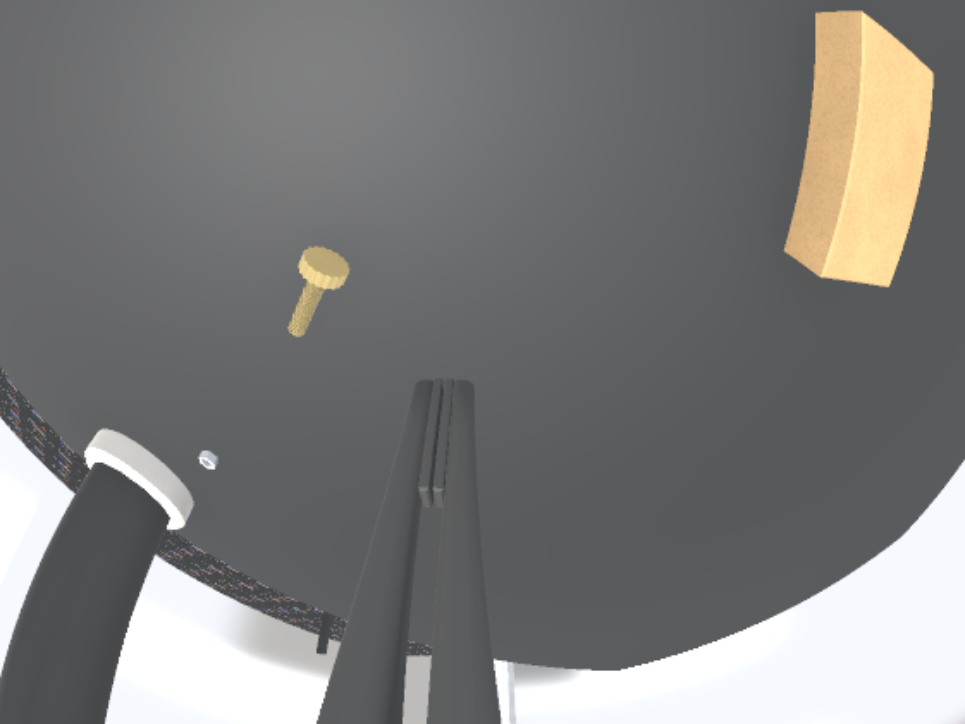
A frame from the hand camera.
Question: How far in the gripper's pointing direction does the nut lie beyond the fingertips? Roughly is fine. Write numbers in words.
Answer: two centimetres

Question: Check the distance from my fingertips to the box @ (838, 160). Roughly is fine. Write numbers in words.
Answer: thirteen centimetres

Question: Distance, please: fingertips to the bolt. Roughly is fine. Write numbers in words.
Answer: four centimetres

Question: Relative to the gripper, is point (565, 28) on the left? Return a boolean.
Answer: false

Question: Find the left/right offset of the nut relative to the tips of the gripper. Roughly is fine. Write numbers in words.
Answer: left by thirteen centimetres

